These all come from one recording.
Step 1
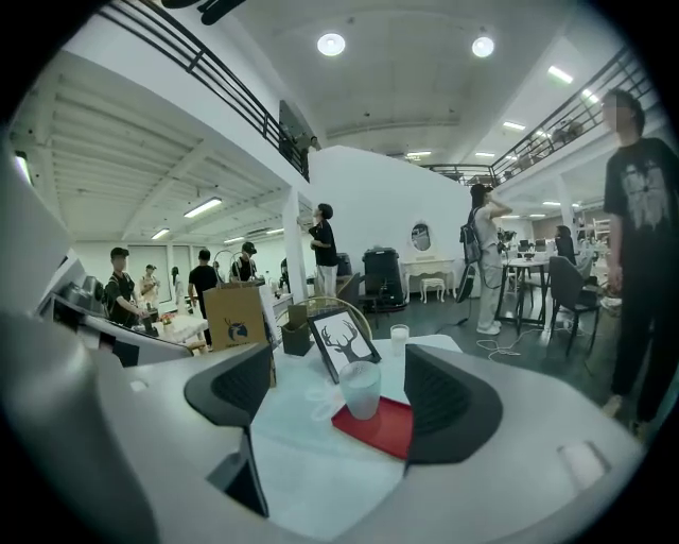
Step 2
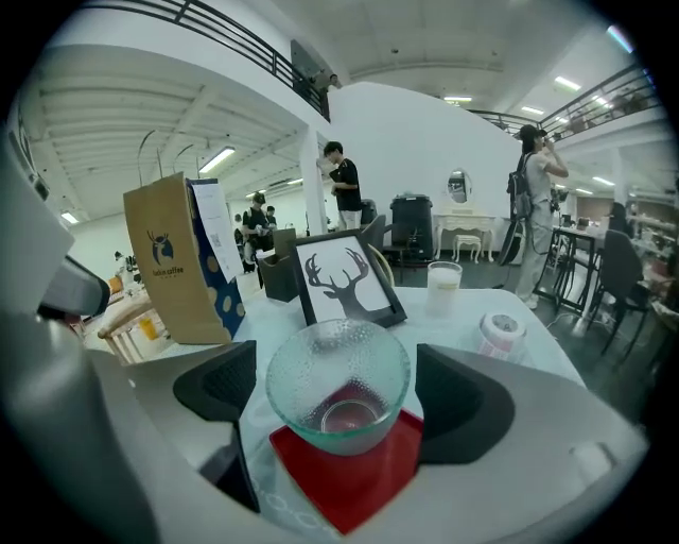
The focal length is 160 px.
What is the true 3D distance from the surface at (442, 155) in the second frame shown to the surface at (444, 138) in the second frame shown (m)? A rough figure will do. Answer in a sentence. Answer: Between the surface at (442, 155) in the second frame shown and the surface at (444, 138) in the second frame shown, the distance is 0.3 meters.
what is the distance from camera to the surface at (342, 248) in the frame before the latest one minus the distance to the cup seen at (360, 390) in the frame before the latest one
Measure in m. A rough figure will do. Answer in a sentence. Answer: The range offset of the surface at (342, 248) in the frame before the latest one beyond the cup seen at (360, 390) in the frame before the latest one is 2.9 meters.
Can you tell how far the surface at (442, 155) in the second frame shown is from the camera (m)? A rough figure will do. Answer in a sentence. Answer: In camera coordinates, the surface at (442, 155) in the second frame shown has a depth of 2.0 meters.
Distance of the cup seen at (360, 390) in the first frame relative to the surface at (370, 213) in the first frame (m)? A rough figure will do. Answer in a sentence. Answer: The Euclidean distance from the surface at (370, 213) in the first frame to the cup seen at (360, 390) in the first frame measures 3.1 meters.
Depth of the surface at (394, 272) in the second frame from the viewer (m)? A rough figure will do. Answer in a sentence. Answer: The photo places the surface at (394, 272) in the second frame at a depth of 2.0 meters.
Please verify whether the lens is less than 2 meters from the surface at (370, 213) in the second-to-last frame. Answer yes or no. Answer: No.
